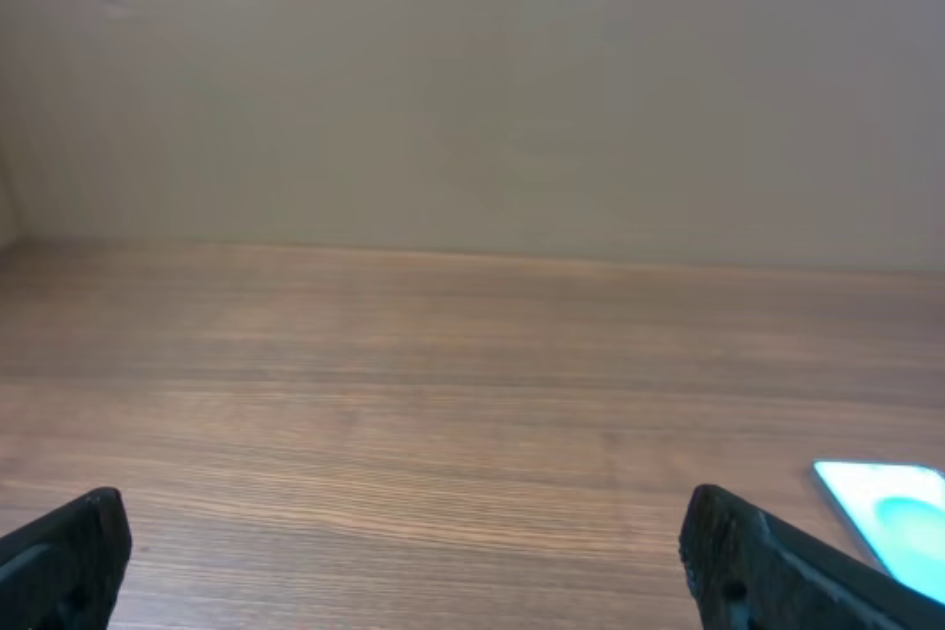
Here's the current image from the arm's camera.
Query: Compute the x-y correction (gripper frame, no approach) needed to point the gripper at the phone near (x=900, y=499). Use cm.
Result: right by 27.6; down by 15.8
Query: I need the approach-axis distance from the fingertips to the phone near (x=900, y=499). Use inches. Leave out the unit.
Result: 6.6
